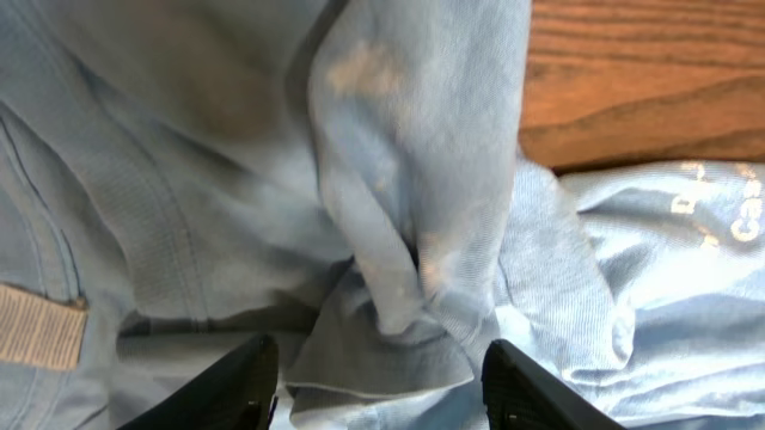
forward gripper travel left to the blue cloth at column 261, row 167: 43 mm
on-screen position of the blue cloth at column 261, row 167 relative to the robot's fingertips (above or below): above
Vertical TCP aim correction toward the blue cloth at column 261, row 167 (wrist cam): up
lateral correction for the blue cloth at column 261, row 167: left
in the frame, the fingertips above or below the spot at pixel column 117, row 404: above
